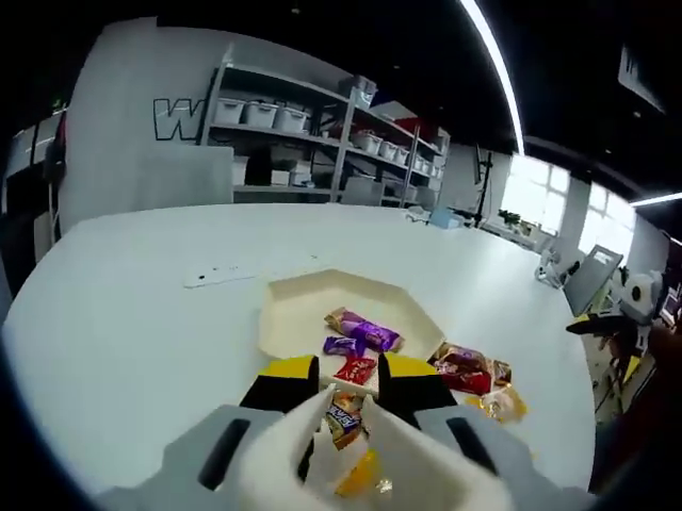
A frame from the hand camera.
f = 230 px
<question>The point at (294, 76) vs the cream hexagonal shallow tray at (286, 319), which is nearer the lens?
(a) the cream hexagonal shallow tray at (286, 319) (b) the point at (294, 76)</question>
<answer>a</answer>
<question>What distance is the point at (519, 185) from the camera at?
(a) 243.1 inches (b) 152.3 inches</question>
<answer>b</answer>
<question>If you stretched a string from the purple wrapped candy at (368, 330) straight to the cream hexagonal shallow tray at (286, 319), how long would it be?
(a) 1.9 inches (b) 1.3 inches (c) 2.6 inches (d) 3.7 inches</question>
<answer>d</answer>
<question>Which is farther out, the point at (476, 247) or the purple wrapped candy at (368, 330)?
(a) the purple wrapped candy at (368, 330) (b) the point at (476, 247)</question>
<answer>b</answer>
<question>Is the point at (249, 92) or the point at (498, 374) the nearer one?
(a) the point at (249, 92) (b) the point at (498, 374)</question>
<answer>b</answer>
